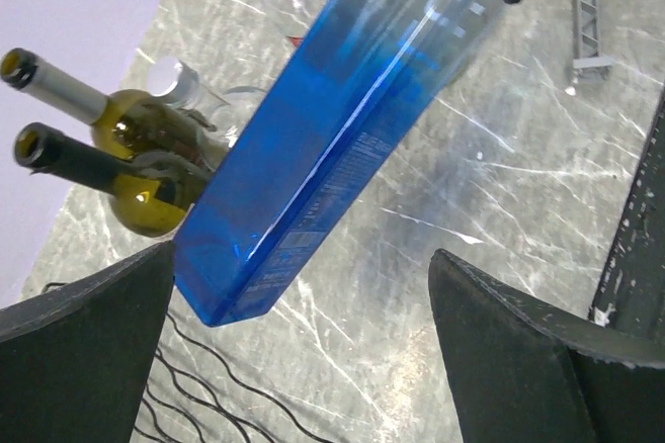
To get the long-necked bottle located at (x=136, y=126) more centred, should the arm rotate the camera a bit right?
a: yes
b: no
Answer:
b
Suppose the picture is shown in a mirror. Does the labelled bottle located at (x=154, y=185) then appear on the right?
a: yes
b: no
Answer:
a
